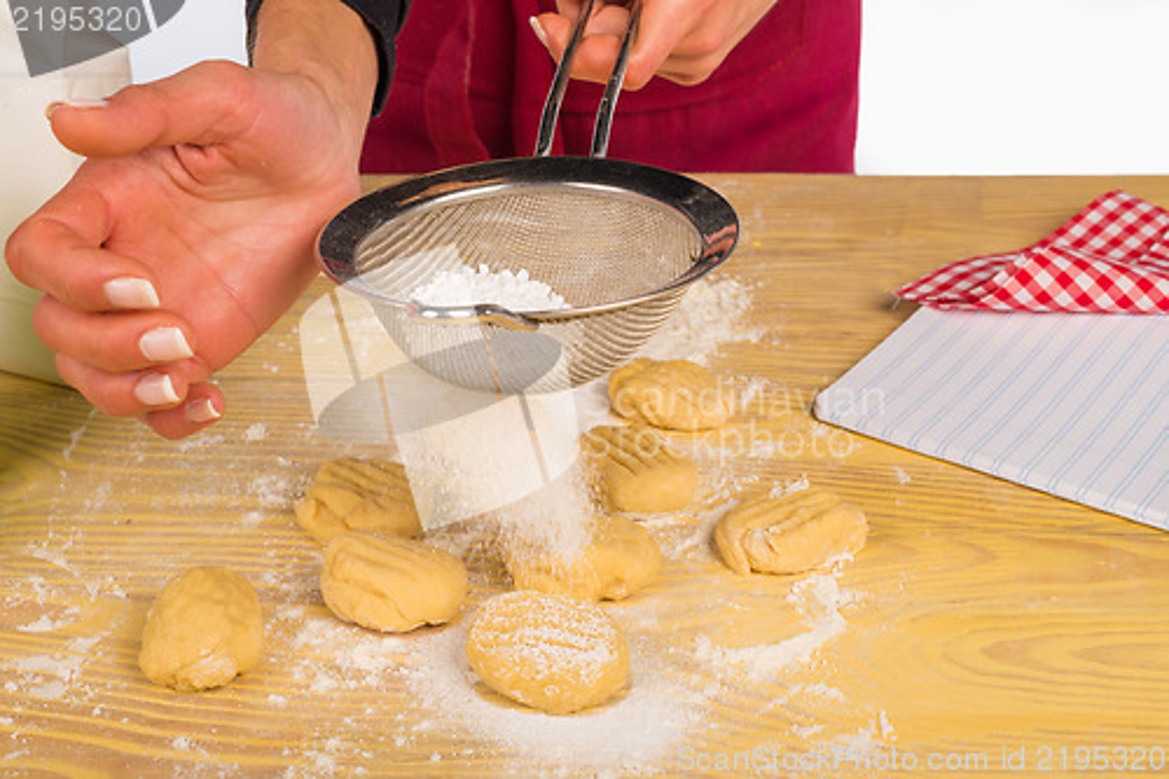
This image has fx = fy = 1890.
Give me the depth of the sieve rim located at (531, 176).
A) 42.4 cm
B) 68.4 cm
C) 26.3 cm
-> B
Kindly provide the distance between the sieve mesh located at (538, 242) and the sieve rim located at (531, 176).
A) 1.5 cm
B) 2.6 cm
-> B
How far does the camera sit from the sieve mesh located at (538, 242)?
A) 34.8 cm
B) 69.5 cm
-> B
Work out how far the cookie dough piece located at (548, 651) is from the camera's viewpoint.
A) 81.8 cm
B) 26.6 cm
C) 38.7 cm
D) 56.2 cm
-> D
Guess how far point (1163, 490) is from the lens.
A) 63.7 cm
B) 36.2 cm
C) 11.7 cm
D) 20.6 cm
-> A
